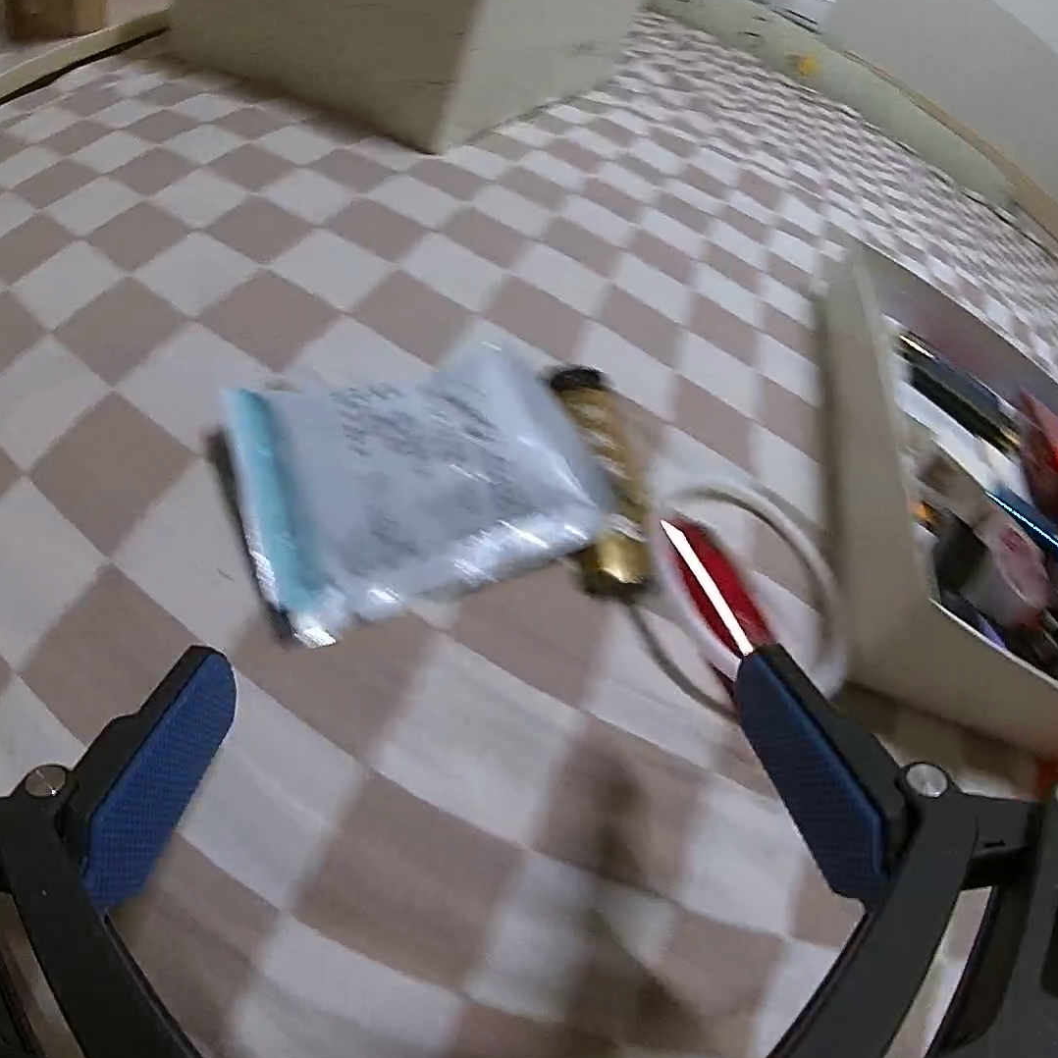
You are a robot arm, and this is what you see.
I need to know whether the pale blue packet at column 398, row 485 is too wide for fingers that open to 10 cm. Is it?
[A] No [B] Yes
A
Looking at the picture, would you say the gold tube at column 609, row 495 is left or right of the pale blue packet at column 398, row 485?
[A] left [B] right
B
